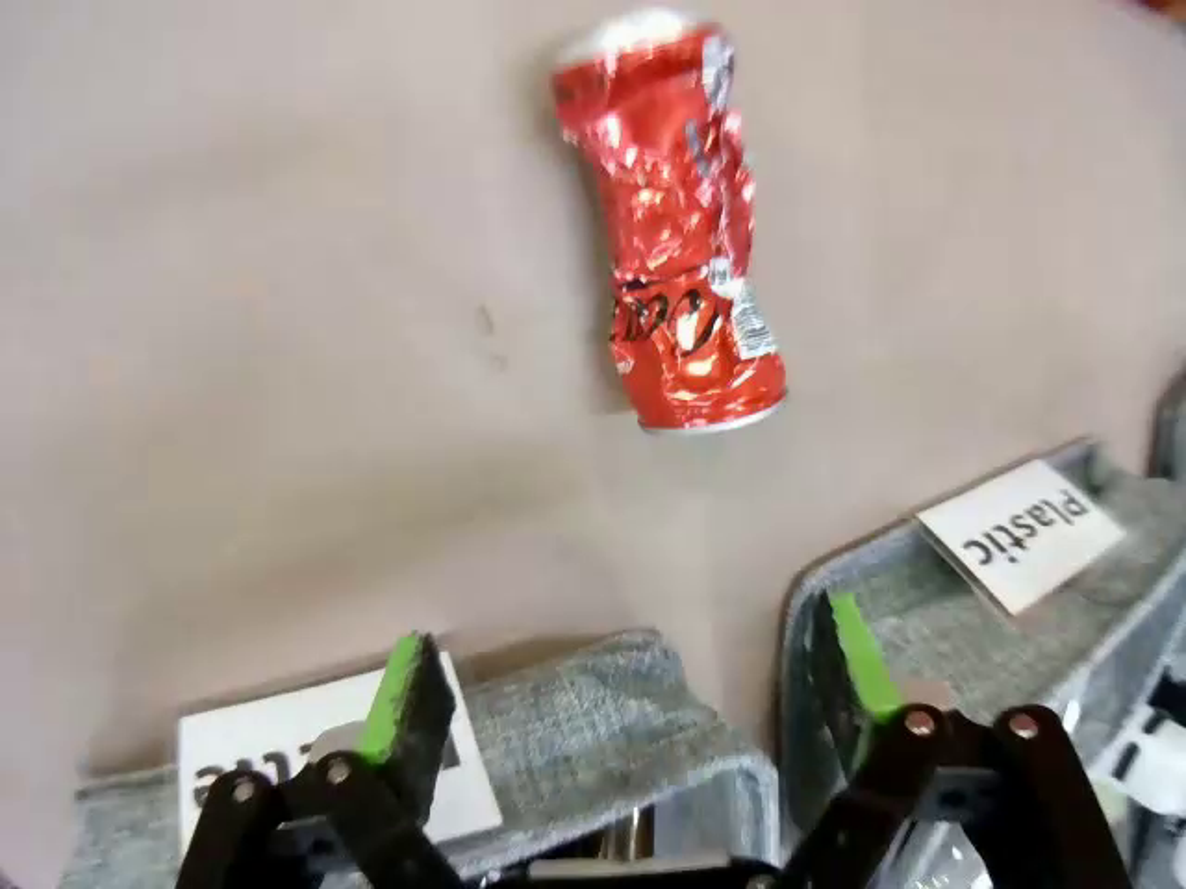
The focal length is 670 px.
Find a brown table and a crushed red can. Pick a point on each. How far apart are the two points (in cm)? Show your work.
Brown table: at (280, 278), depth ≈ 18.6 cm
Crushed red can: at (677, 223), depth ≈ 18.8 cm
Difference across the image ≈ 12.1 cm
Depth difference = 18.8 - 18.6 = 0.2 cm
Straight-line distance = √(difference across the image² + depth difference²) = √(12.1² + 0.2²) = 12.1 cm
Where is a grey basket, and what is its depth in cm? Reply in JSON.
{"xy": [577, 695], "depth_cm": 23.3}
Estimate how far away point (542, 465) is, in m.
0.23
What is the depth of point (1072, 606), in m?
0.25
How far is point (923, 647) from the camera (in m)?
0.25
